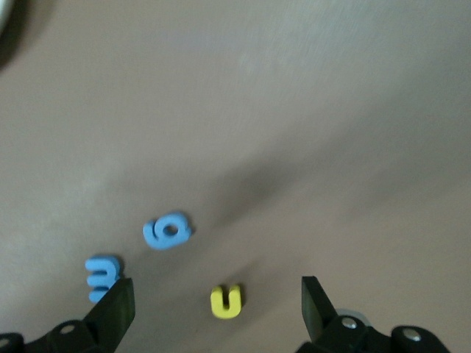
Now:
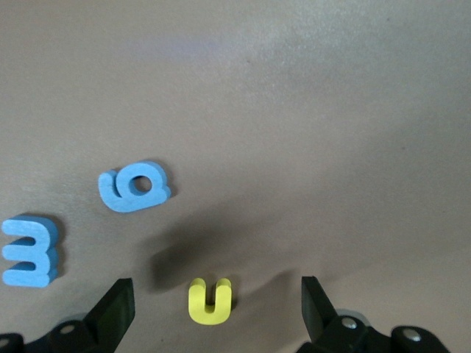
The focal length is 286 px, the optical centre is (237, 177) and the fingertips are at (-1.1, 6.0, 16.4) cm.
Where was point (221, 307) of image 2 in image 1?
[234, 305]
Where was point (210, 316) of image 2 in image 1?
[227, 312]
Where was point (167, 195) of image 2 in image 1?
[189, 234]
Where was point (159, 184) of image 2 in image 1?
[183, 227]
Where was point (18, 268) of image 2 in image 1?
[97, 290]
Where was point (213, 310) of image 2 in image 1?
[229, 308]
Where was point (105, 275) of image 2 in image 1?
[153, 291]
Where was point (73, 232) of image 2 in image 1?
[129, 264]
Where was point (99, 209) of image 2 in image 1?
[144, 248]
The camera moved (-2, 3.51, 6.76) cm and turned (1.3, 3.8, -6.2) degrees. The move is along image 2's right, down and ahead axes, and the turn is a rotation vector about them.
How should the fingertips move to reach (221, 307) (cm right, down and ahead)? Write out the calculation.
Match in image 1: (234, 305)
Lens distortion: small
Corrected for the turn = (234, 305) rotated by (-1.3, -3.8, 6.2) degrees = (200, 311)
Shift in x = 200 - 221 = -21 px
Pixels from centre = 200 - 237 = -37 px
Depth = (focal length * move right - pixels from centre * move ahead) / shift = (286 * (-2) - (-37) * 6.76) / (-21) = (-572 - (-250.12)) / (-21) = -321.88 / (-21) = 15.3 cm
Right of the camera = (x - centre x) * depth / focal length = (221 - 237) * 15.3 / 286 = -0.9 cm
Down from the camera = (y - centre y) * depth / focal length = (307 - 177) * 15.3 / 286 = 7.0 cm
Offset = (right, down, depth) - fingertips = (-0.9, 7.0, 15.3) - (-1.1, 6.0, 16.4) = (0.2, 1.0, -1.1) cm
Would closing now pinch that exact spot? yes
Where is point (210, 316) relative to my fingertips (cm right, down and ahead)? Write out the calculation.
Match in image 1: (227, 312)
Lens distortion: small
Corrected for the turn = (227, 312) rotated by (-1.3, -3.8, 6.2) degrees = (193, 318)
Shift in x = 193 - 210 = -17 px
Pixels from centre = 193 - 237 = -44 px
Depth = (focal length * move right - pixels from centre * move ahead) / shift = (286 * (-2) - (-44) * 6.76) / (-17) = (-572 - (-297.44)) / (-17) = -274.56 / (-17) = 16.2 cm
Right of the camera = (x - centre x) * depth / focal length = (210 - 237) * 16.2 / 286 = -1.5 cm
Down from the camera = (y - centre y) * depth / focal length = (316 - 177) * 16.2 / 286 = 7.9 cm
Offset = (right, down, depth) - fingertips = (-1.5, 7.9, 16.2) - (-1.1, 6.0, 16.4) = (-0.4, 1.9, -0.2) cm
Would closing now pinch that exact spot? no
